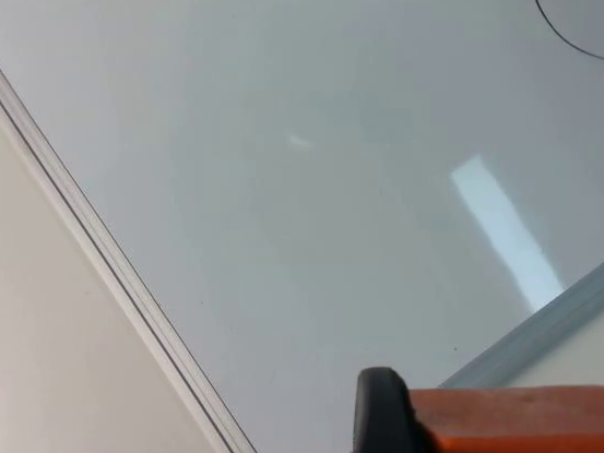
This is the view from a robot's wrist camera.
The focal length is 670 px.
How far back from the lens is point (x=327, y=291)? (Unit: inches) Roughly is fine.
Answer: Depth: 15 in.
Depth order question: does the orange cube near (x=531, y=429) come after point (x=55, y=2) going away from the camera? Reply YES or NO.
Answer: NO
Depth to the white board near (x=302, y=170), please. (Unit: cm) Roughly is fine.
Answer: The depth is 39 cm.
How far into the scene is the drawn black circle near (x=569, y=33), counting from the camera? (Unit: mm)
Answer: Approximately 400 mm.
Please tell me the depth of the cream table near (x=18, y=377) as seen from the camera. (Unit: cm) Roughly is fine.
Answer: 37 cm from the camera.
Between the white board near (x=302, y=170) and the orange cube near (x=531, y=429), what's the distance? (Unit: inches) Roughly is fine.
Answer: The distance is about 12 in.
